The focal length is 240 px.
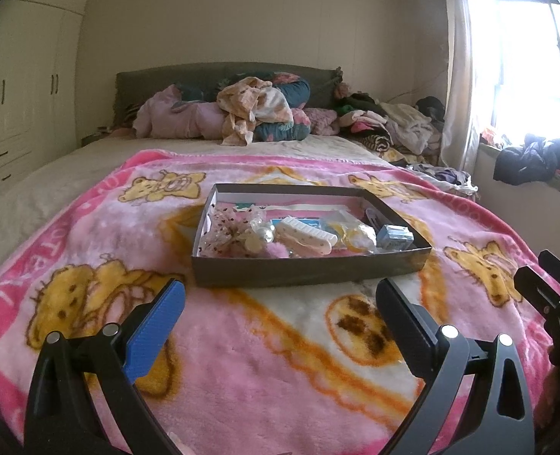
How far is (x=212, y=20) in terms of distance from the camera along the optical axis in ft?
5.012

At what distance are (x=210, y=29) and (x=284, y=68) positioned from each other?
0.856m

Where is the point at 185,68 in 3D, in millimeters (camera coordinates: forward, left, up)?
(1641, 858, 1421)

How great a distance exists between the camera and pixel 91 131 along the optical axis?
1.822 metres

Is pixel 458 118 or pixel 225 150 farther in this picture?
pixel 458 118

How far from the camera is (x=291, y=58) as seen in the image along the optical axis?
5.966 ft

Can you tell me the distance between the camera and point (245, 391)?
14.3 centimetres

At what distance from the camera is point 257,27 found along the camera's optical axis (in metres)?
1.628

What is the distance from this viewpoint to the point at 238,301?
8.90 inches

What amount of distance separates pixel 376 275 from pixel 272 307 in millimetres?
134

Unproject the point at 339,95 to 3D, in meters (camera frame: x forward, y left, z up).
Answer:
(1.795, -0.526, 1.162)

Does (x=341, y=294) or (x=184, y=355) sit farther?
(x=341, y=294)

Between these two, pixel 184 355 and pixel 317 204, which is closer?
pixel 184 355

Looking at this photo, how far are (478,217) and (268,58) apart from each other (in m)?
2.166

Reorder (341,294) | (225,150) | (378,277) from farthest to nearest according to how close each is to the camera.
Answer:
(225,150) > (378,277) > (341,294)

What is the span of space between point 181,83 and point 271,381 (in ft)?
7.261

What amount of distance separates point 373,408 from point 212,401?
121mm

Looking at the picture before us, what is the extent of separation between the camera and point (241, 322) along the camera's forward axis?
0.663 ft

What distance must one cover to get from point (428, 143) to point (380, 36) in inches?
54.87

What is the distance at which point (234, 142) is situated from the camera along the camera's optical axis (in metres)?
1.066

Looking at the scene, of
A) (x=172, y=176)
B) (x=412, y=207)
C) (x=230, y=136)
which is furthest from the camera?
(x=230, y=136)

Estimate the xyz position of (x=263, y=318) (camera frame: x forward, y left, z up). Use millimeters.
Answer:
(209, 16, -86)

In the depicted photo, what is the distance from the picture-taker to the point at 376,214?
16.10 inches
